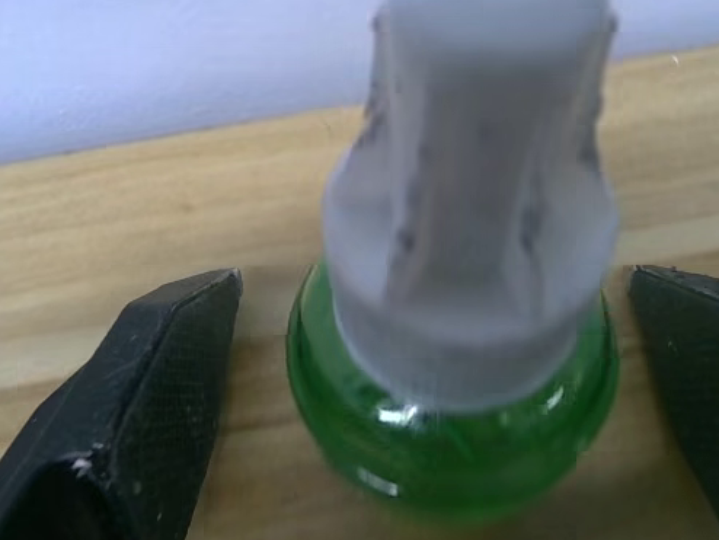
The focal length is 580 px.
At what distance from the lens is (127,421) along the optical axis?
0.207ft

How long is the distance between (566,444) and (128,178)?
103 mm

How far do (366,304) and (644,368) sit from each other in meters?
0.06

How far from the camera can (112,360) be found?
6.8 centimetres

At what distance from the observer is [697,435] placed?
7.7cm

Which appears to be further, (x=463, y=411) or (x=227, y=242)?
(x=227, y=242)

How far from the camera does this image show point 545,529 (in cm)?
7.9

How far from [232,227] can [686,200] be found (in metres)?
0.09

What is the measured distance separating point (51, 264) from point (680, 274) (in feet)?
0.39

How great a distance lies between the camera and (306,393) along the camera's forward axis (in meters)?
0.07

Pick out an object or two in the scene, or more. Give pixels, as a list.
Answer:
- grey cap (470, 155)

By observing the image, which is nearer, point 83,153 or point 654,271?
point 654,271

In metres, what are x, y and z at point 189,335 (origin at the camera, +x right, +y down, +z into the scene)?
(-0.023, 0.009, 0.078)

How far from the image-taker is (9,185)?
0.13 metres

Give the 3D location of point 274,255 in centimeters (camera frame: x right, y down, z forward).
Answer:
(-1.7, -0.3, 11.4)

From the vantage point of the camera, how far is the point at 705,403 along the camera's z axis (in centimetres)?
7.6

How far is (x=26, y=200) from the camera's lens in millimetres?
127

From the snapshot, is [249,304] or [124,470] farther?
[249,304]
